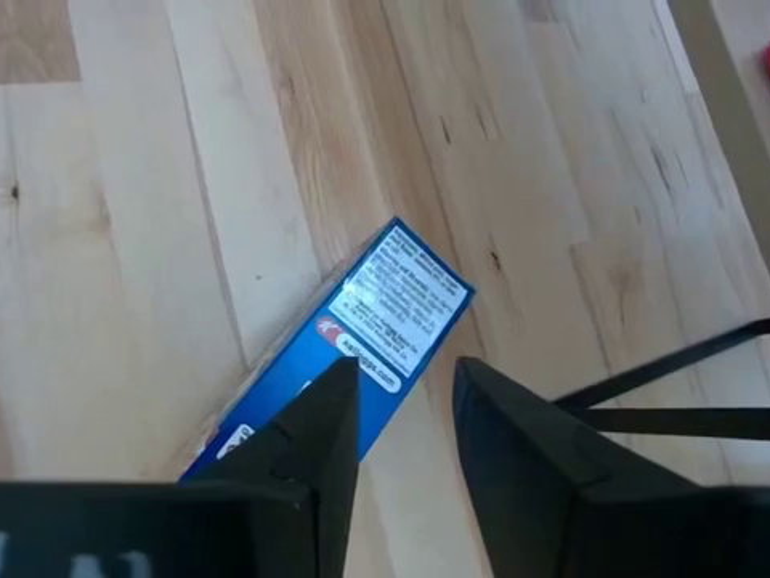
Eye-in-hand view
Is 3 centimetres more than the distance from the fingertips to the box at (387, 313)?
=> Nope.
